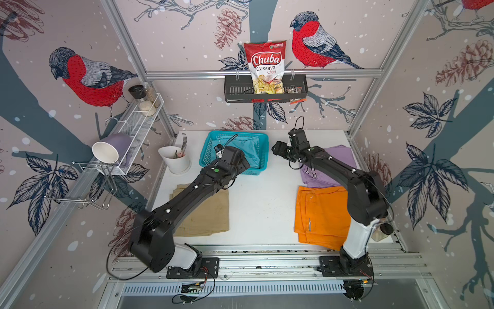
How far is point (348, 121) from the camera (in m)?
1.233
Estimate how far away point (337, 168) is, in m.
0.588
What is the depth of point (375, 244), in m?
0.819
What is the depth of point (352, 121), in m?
1.208
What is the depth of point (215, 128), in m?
1.259
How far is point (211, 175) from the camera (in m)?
0.578
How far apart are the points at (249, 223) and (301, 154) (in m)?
0.414
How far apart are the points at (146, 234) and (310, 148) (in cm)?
57.8
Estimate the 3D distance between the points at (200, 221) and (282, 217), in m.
0.377
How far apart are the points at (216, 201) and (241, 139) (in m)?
0.384
